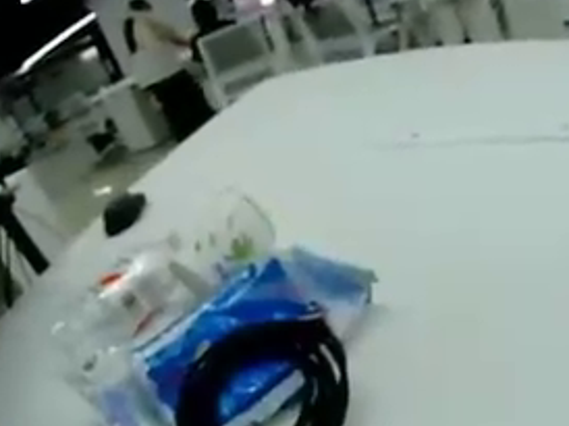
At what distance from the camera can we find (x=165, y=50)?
3214mm

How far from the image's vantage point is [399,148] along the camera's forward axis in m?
0.537

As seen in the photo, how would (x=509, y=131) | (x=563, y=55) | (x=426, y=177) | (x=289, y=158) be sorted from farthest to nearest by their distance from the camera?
(x=563, y=55) > (x=289, y=158) > (x=509, y=131) > (x=426, y=177)

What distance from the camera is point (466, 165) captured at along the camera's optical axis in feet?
1.488

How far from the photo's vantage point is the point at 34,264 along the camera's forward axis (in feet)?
2.492

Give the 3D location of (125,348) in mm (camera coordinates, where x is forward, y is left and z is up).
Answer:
(365, 144, -119)

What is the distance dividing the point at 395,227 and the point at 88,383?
12.26 inches

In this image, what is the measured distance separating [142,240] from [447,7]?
2.686m

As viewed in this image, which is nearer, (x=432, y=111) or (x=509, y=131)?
(x=509, y=131)

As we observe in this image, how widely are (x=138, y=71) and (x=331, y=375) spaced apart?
11.427 ft

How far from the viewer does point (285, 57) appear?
335.9 cm

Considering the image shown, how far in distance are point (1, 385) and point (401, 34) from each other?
3.002 m

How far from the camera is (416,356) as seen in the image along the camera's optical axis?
10.28 inches

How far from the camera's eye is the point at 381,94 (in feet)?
2.497

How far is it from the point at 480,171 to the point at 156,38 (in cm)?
325.7

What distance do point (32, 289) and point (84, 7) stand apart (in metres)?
4.812

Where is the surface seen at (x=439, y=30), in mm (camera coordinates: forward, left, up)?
(2601, -1006, 1237)

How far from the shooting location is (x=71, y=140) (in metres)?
4.580

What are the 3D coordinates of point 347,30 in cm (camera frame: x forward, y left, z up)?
(263.4, -40.8, 118.4)

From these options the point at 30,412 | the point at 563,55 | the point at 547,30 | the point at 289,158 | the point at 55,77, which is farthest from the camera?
the point at 55,77

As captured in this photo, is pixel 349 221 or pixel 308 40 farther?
pixel 308 40

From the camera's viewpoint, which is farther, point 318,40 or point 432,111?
point 318,40

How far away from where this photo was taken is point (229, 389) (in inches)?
10.32
